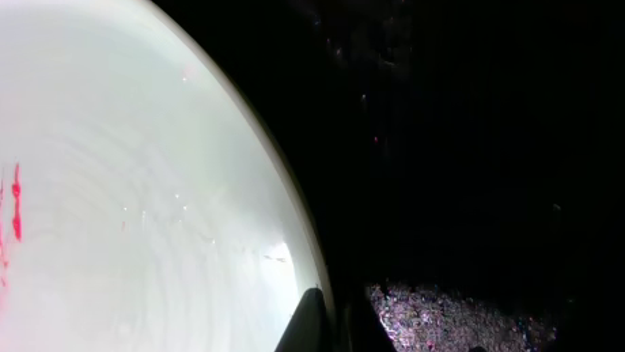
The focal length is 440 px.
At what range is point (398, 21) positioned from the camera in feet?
0.295

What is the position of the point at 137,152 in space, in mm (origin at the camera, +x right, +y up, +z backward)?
(-43, 6, -109)

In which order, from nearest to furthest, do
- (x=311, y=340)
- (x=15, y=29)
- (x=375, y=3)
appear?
1. (x=311, y=340)
2. (x=375, y=3)
3. (x=15, y=29)

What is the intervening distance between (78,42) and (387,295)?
96mm

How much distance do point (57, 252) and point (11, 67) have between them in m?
0.052

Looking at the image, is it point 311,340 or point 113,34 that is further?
point 113,34

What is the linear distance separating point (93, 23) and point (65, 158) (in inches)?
1.44

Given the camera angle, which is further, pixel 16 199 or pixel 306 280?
pixel 16 199

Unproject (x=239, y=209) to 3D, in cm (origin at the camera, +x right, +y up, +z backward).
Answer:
(-1.7, -0.8, -10.4)

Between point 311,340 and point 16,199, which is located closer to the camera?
point 311,340

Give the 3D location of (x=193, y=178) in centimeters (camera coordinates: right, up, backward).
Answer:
(-2.8, -0.1, -10.6)

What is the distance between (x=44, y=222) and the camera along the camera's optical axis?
12.6cm

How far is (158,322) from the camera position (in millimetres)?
121

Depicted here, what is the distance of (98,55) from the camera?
0.105 m

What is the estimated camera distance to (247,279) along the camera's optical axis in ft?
0.353

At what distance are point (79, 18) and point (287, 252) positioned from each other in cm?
7.4

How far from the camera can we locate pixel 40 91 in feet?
0.373

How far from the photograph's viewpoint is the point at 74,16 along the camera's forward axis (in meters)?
0.104

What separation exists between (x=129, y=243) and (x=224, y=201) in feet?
0.107

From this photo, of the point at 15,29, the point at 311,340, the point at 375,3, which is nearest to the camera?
the point at 311,340

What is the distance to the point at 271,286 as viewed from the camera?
4.17 inches

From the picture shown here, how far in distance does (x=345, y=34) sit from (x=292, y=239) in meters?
0.047

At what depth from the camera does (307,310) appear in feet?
0.266
